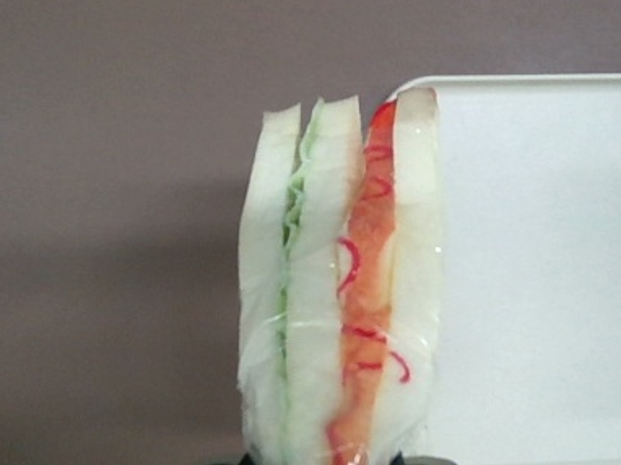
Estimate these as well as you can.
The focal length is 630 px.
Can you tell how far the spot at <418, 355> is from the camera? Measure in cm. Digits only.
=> 12.0
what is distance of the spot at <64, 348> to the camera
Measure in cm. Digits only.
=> 41.3
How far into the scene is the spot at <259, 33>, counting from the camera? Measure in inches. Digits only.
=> 15.0
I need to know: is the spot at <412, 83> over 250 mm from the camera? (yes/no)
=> Yes
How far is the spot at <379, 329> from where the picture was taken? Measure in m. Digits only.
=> 0.122
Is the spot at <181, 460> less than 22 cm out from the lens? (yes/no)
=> No
